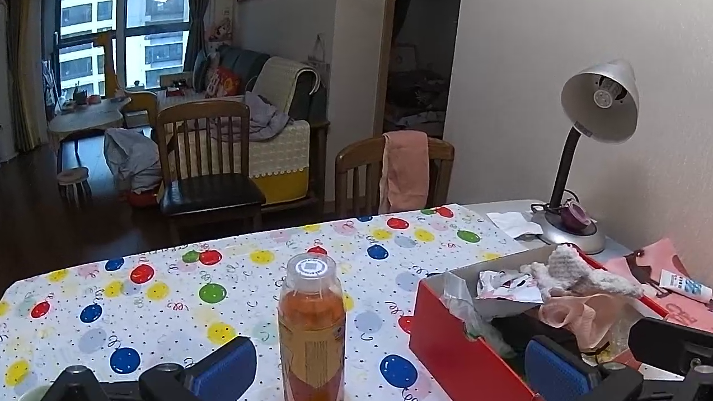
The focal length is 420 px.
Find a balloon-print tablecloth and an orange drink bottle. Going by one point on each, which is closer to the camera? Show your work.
Balloon-print tablecloth: at (161, 309), depth ~ 54.1 cm
Orange drink bottle: at (313, 343), depth ~ 36.6 cm
Comparison: 36.6 < 54.1
Closer to the camera: orange drink bottle
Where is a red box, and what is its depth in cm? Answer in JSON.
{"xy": [472, 365], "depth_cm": 42.5}
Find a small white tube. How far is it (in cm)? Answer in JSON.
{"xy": [684, 285], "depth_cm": 68.8}
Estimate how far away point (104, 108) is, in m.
2.911
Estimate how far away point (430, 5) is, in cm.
360.9
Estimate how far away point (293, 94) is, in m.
2.078
